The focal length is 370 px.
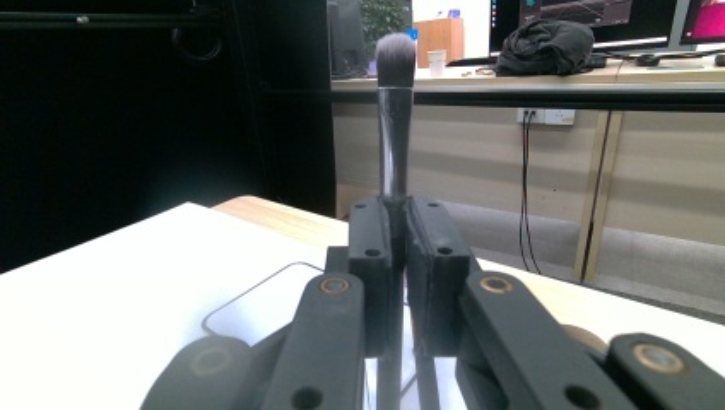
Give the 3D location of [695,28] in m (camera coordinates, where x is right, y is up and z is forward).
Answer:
(1.105, 0.585, 1.229)

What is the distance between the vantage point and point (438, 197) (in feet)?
5.180

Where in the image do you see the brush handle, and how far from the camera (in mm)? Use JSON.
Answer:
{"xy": [394, 146], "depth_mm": 105}

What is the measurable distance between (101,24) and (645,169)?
1692mm

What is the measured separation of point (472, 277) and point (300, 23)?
1373 millimetres

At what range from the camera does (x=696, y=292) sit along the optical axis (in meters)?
1.253

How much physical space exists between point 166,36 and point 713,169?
68.55 inches

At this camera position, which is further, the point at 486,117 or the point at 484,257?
the point at 484,257

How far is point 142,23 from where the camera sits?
1194 mm

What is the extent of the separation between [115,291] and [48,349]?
77 millimetres

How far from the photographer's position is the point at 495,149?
1356mm

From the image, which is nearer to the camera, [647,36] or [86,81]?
[86,81]

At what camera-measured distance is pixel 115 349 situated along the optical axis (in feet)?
0.967

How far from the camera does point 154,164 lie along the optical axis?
1.291 metres

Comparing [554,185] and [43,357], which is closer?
[43,357]

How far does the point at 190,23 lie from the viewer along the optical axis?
1322 mm

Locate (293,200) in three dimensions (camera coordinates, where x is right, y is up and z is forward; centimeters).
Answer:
(-29.5, 1.5, 159.9)

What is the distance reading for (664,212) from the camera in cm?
113.6
